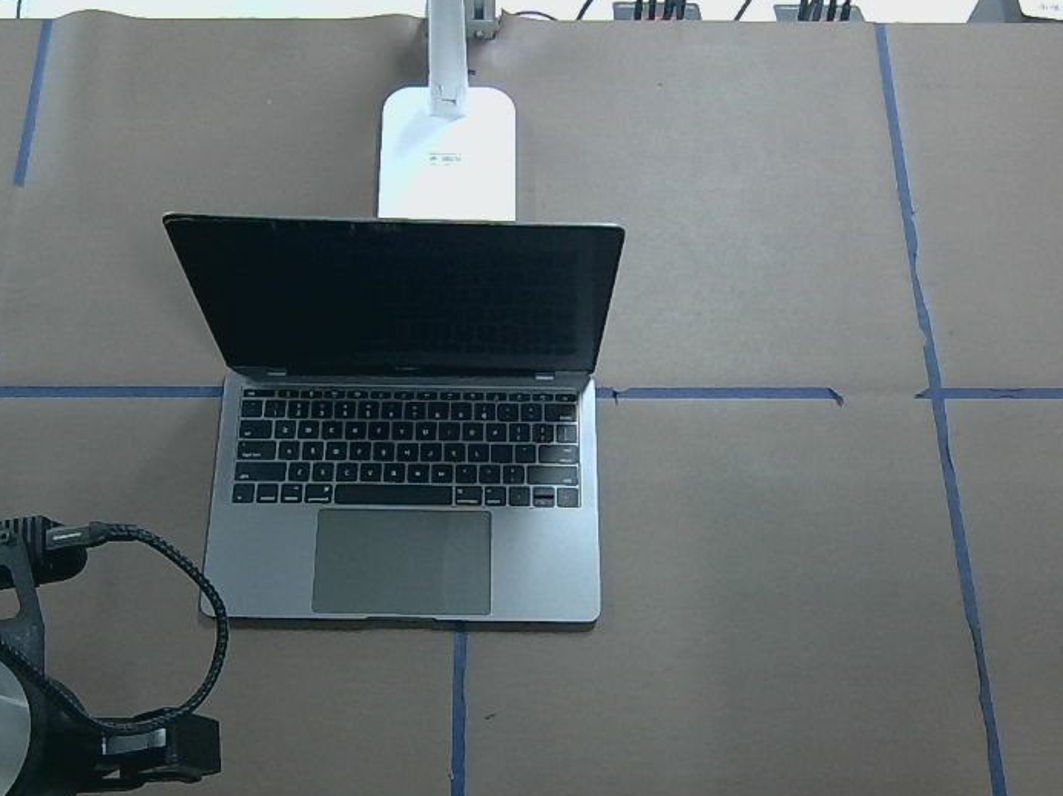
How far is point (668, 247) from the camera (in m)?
0.948
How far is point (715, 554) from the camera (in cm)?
85.2
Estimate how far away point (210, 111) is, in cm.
99.4
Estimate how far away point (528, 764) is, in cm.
78.9
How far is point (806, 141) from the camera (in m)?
0.988
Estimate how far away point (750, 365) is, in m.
0.906
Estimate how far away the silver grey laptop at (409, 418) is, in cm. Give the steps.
Endpoints: (220, 418), (598, 418)
Real span: about 31.2 cm
Apparent span = 598 - 220 = 378 px
Focal length: about 1070 px
Depth = focal length * real span / apparent span = 1070 * 31.2 / 378 = 88.3 cm
